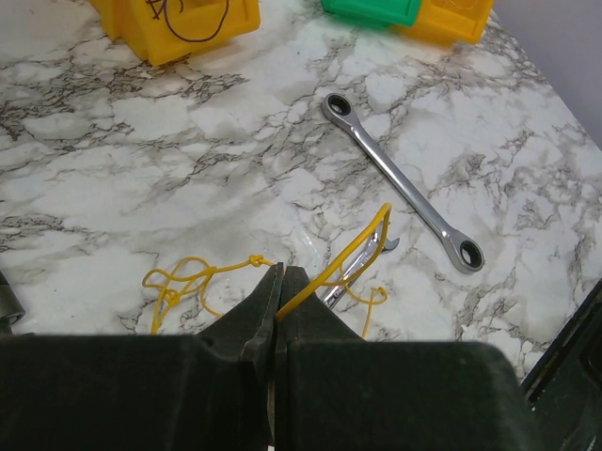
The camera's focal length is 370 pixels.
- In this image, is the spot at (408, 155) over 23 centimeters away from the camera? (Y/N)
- Y
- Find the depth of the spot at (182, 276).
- 25.5 centimeters
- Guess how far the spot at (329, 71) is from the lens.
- 40.4 centimeters
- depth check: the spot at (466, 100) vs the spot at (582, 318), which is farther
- The spot at (466, 100)
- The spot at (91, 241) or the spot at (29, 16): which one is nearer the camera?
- The spot at (91, 241)
